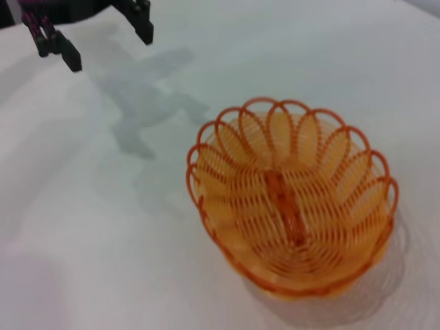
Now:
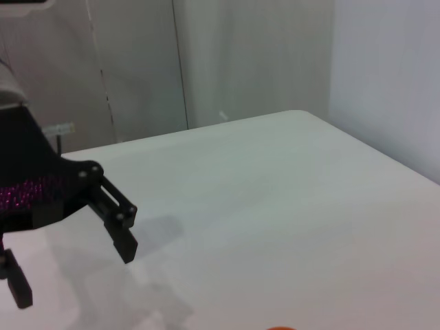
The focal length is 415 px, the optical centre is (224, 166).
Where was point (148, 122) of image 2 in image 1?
out of view
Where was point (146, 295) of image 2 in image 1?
[169, 100]
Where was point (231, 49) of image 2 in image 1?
out of view
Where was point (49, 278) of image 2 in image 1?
[91, 94]
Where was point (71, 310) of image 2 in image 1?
[113, 112]
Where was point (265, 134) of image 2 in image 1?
out of view
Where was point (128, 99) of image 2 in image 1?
out of view
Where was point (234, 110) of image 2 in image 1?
out of view
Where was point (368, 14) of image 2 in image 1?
out of view
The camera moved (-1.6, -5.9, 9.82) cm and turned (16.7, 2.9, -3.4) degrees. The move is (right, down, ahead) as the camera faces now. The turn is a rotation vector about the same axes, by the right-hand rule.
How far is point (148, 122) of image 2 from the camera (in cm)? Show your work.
Same point in image 1: out of view, so can't triangulate
Estimated depth ≈ 225.3 cm
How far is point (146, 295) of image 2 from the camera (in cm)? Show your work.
Same point in image 1: (169, 100)
Lens distortion: small
Without the rotation = (169, 100) rotated by (-16.7, -2.9, 3.4) degrees = (148, 218)
Disparity in y = 218 − 295 = -77 px
Pixels from centre = 218 − 166 = 52 px
Depth = (focal length × move down − pixels from centre × move ahead) / disparity = (415 × (-5.9) − 52 × 9.82) / (-77) = (-2448.5 − 510.64) / (-77) = -2959.14 / (-77) = 38.4 cm
